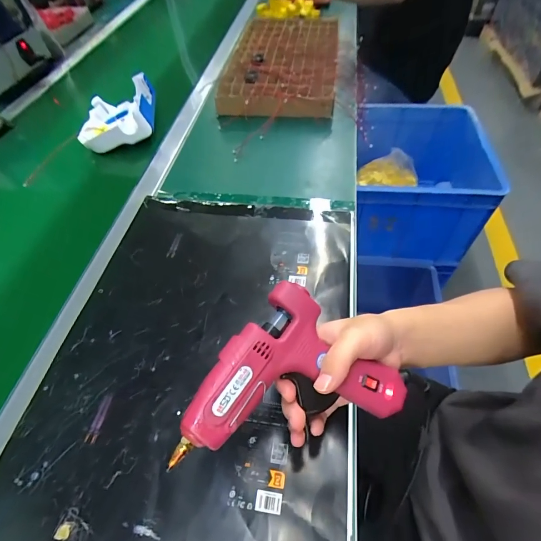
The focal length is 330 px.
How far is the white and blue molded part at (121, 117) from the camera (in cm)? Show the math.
Endpoints: (77, 138), (155, 97)
Actual size: about 18.4 cm
Size in pixels = sqrt((155 - 77)^2 + (138 - 97)^2) = 88 px
Distance = focal length * actual size / size in pixels = 330 * 18.4 / 88 = 69.0 cm
